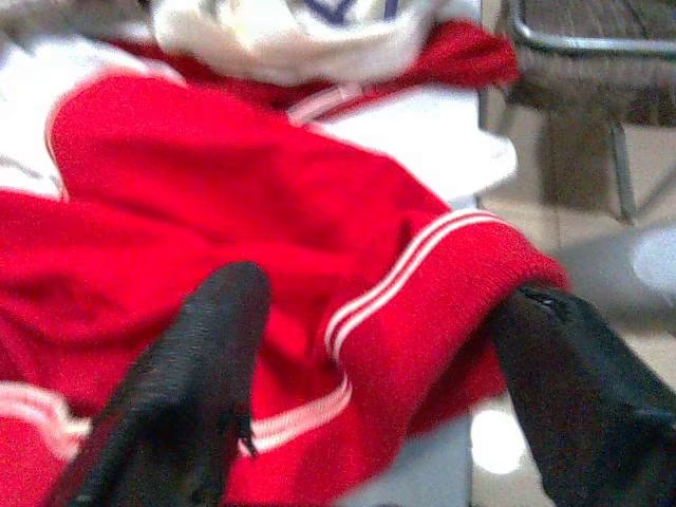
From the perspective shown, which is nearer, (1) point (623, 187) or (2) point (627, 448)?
(2) point (627, 448)

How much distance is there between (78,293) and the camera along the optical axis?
164 millimetres

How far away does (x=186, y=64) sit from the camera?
25.1cm

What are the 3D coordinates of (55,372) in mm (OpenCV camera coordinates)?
(-107, 45, 159)

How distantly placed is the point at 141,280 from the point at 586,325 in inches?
5.94

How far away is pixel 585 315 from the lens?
0.076 m

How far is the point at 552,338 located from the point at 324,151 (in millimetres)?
138

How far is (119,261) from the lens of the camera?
173mm

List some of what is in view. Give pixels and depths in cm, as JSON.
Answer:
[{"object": "striped red cuff", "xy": [424, 305], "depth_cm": 10.4}]

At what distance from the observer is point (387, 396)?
10.9 cm

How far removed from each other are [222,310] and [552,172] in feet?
3.469

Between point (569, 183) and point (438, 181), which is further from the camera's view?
point (569, 183)

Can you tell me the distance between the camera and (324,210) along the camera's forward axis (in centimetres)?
18.2

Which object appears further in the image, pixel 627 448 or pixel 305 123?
pixel 305 123

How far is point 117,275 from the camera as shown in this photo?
167mm

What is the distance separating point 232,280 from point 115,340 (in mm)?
100

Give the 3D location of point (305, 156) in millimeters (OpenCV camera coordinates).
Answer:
(-17, -42, 190)

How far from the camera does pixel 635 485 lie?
0.061 m
